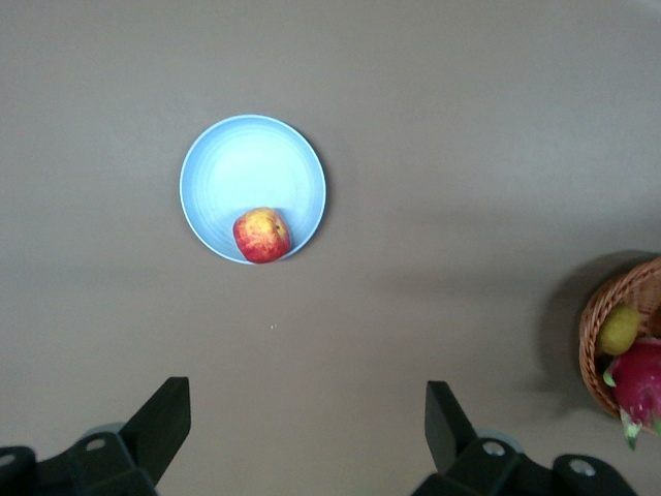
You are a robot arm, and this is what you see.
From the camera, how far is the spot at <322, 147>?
About 0.550 meters
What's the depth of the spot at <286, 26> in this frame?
About 0.524 meters
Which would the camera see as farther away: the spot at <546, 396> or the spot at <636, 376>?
The spot at <546, 396>
